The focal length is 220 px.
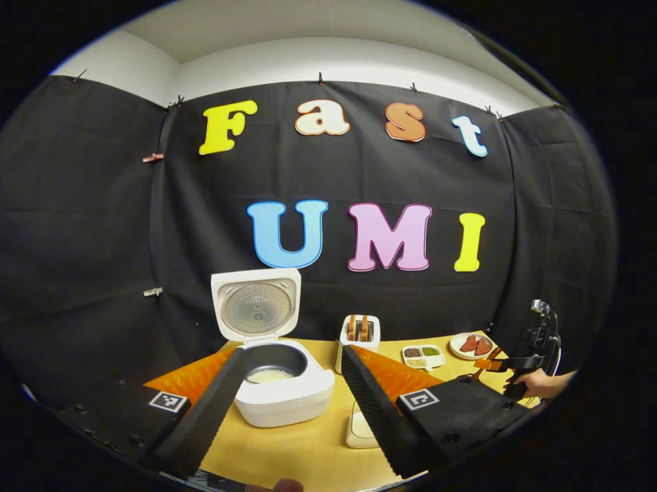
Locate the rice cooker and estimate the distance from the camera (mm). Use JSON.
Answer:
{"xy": [276, 382], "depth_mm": 384}

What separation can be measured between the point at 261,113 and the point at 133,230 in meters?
0.856

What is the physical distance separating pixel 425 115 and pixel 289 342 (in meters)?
1.249

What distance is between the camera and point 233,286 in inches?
19.67

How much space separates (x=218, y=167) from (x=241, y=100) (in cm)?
44.4

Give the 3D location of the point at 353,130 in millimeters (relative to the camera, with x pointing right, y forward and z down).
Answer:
(134, 840, -575)

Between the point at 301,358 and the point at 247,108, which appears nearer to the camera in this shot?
the point at 301,358

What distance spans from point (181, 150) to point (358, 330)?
1.191 metres

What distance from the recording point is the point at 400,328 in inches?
34.92

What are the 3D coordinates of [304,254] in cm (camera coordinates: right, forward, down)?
(-9.6, 86.6, 3.9)

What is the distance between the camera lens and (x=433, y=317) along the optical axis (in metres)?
0.889

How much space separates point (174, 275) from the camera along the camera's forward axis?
0.837 meters

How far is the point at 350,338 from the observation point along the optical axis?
25.12 inches

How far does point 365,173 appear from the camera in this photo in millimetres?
845

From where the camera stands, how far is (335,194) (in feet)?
2.807

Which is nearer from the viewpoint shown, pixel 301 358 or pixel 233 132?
pixel 301 358

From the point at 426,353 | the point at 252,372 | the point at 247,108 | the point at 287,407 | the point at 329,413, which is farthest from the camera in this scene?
the point at 247,108

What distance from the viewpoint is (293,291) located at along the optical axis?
23.00 inches
